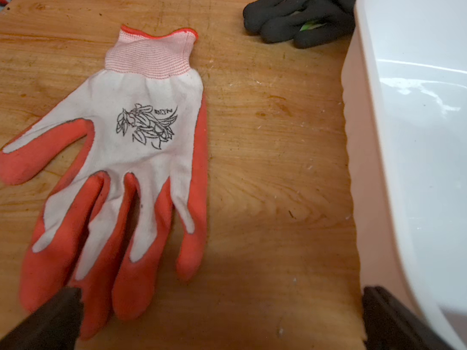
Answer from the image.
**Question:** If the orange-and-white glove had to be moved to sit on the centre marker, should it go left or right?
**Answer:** right

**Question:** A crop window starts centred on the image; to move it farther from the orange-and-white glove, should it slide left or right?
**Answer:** right

